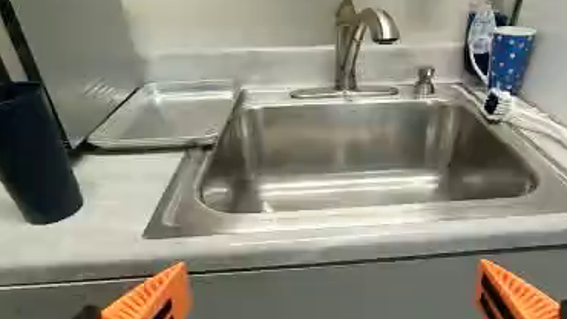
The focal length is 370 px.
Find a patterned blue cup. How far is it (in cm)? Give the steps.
Location: (511, 54)
Edge pixels: (491, 55), (527, 61)
Apparent span = √((527 − 491)² + (61 − 55)²) = 36 px
True span ≈ 8.0 cm
Distance = focal length × true span / apparent span = 370 × 8.0 / 36 = 82.2 cm
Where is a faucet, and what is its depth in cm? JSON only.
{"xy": [354, 20], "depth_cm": 73.0}
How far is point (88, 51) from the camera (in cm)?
64.6
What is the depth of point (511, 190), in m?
0.646
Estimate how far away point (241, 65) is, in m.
0.912
